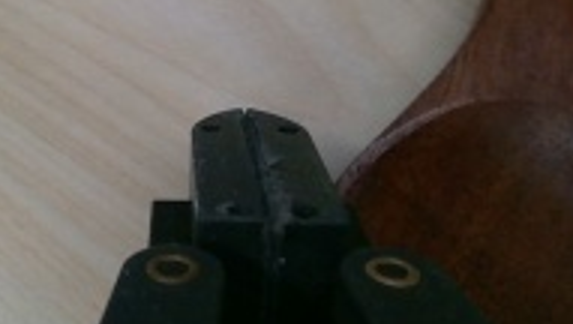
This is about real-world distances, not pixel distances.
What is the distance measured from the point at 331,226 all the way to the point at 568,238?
40 mm

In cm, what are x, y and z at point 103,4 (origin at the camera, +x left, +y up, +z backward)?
(3.8, 3.3, -13.1)

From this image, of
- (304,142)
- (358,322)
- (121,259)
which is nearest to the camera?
(358,322)

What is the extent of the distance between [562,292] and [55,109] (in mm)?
92

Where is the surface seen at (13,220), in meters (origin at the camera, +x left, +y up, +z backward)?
(0.053, -0.012, -0.120)

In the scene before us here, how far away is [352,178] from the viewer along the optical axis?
0.325ft

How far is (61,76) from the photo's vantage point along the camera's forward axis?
12.7 centimetres

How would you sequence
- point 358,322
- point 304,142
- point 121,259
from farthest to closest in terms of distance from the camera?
1. point 121,259
2. point 304,142
3. point 358,322

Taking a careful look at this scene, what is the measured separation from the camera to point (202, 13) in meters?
0.13

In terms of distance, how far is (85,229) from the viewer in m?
0.12

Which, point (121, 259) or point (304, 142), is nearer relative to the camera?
point (304, 142)

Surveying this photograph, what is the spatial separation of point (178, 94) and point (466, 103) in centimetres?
5.6

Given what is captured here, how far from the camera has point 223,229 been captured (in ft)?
0.24

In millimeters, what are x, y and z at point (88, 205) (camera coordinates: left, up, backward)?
(38, -8, -122)

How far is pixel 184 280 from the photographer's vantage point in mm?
65

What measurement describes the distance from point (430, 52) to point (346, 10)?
0.02 meters

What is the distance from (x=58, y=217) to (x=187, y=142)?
29mm

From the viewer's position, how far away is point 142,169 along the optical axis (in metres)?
0.12

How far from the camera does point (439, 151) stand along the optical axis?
0.10 m

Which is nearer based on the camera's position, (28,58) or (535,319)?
(535,319)

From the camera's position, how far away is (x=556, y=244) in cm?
9.4

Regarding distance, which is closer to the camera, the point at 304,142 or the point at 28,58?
the point at 304,142
